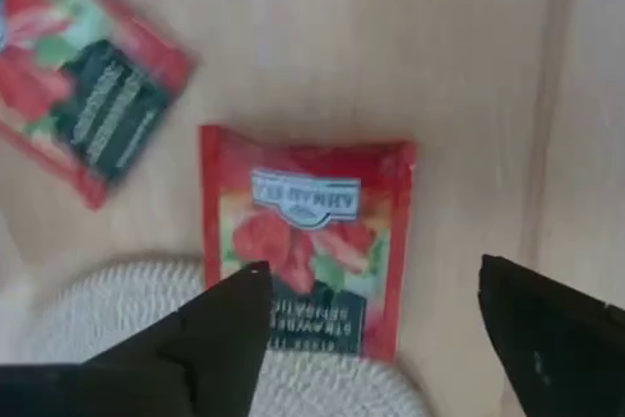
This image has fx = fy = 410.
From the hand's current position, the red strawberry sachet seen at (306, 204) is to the left.
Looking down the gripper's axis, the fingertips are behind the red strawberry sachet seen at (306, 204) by 0.027 metres.
